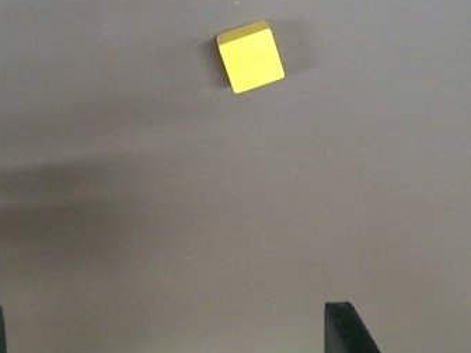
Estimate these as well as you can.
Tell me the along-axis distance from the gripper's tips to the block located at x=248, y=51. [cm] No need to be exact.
35
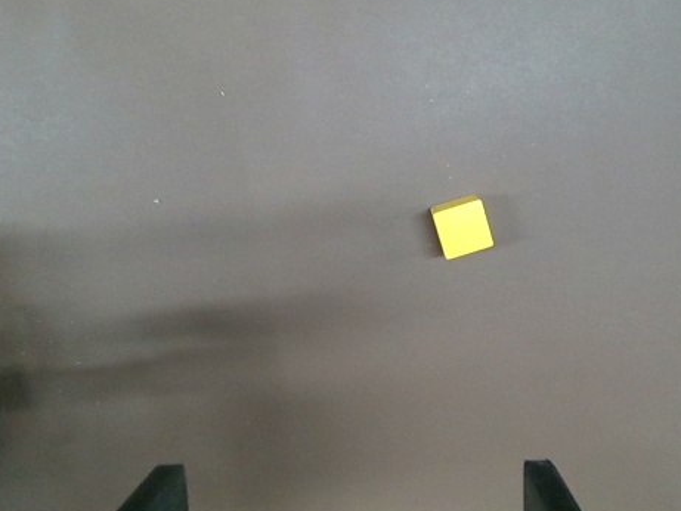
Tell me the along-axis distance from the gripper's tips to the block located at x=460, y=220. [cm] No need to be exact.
41
